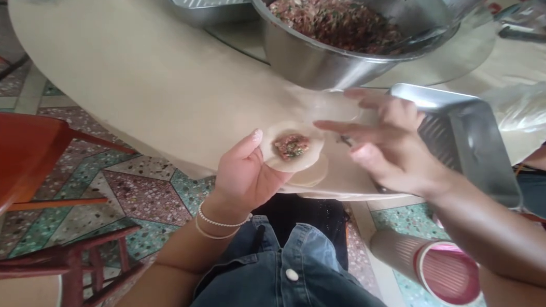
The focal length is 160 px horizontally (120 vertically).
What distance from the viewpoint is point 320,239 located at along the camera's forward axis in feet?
1.161

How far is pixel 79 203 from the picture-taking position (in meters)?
0.843

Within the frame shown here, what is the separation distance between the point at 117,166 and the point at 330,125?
122.3 centimetres

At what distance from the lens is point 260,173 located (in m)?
0.184

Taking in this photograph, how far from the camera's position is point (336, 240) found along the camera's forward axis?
39.5 cm

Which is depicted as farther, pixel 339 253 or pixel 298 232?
pixel 339 253

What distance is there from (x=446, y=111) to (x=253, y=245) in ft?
1.694

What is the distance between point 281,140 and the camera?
7.48 inches

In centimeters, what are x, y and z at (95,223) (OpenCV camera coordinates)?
(-93.1, 48.3, 81.9)

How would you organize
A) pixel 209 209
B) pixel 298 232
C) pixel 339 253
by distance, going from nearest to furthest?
1. pixel 209 209
2. pixel 298 232
3. pixel 339 253

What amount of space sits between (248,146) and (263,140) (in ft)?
0.097

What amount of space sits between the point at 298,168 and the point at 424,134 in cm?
30.1

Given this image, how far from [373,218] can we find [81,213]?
1647 mm

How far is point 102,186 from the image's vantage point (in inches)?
34.25

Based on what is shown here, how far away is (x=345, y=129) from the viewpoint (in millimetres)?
159

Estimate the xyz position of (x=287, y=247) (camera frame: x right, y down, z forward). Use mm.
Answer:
(27, 234, 305)

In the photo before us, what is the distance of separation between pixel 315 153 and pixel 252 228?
0.880ft

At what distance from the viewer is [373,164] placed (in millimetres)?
134

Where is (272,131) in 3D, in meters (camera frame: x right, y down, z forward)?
(-0.001, -0.035, 0.192)

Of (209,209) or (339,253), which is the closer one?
(209,209)

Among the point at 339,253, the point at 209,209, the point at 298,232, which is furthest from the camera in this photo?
the point at 339,253

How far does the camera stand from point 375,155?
0.130 m
